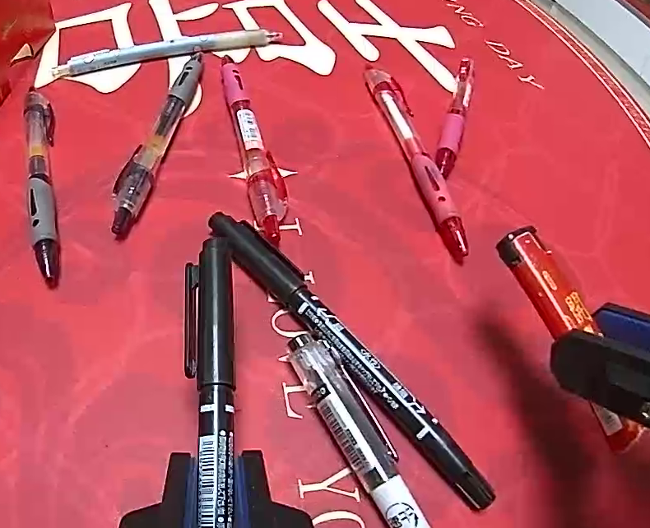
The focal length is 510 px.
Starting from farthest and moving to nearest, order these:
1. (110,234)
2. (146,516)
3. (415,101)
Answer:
(415,101) → (110,234) → (146,516)

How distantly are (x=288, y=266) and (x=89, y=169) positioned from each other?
105 millimetres

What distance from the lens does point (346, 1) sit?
1.203ft

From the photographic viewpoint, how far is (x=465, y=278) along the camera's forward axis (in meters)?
0.20

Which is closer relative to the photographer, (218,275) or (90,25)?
(218,275)

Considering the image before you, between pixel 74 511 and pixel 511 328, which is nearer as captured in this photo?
pixel 74 511

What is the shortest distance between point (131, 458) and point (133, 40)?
264mm

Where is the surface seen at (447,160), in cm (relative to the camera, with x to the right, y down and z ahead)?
(6.0, -5.0, 23.7)

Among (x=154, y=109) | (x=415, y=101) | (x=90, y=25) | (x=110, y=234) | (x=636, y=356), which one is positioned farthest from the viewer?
(x=90, y=25)

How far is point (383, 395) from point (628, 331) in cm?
8.5

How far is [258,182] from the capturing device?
0.662 ft

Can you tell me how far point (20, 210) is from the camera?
0.613 feet

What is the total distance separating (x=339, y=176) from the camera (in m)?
0.23

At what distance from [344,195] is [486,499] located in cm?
13.4

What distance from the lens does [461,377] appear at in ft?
0.56

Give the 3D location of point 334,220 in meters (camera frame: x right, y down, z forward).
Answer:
(0.004, -0.018, 0.207)

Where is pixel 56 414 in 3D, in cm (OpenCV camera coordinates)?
(-8.4, 4.7, 13.7)

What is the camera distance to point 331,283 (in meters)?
0.19

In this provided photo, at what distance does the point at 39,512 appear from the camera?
4.61 inches

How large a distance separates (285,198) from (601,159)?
21.6 centimetres

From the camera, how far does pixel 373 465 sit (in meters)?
0.14

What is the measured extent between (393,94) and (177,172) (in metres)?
0.12

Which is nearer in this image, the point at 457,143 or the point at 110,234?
the point at 110,234
